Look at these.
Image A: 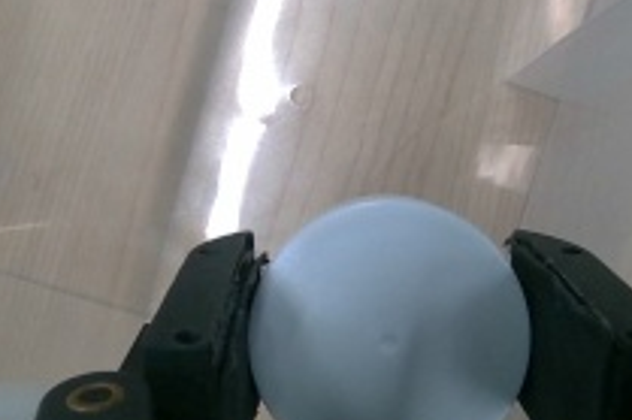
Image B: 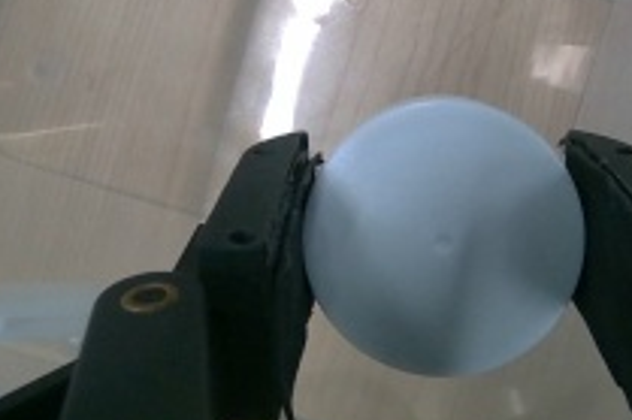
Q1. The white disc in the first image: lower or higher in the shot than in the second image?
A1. Lower

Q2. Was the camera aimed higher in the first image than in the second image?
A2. Yes

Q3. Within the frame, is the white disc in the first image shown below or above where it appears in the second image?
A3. Below

